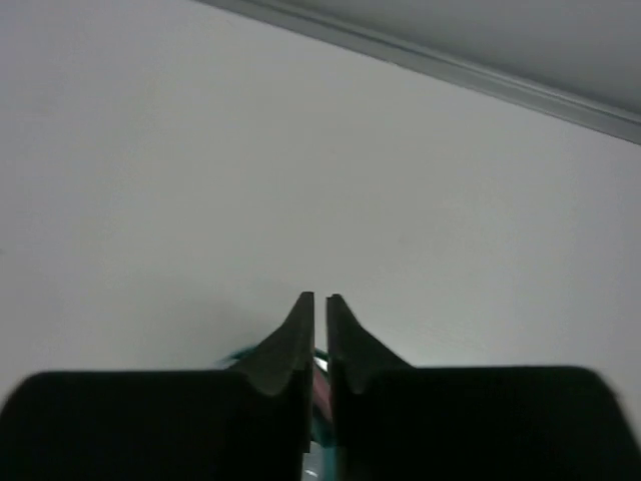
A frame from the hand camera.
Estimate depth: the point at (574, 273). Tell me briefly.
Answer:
Roughly 15.8 inches.
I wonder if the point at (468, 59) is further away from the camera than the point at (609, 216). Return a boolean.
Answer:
true
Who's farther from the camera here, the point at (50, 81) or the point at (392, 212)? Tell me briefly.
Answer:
The point at (50, 81) sits farther back.
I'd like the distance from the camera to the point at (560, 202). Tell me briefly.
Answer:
That's 16.8 inches.
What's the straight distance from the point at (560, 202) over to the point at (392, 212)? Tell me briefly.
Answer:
I get 7.3 inches.
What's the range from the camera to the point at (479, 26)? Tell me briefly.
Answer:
Around 18.7 inches.
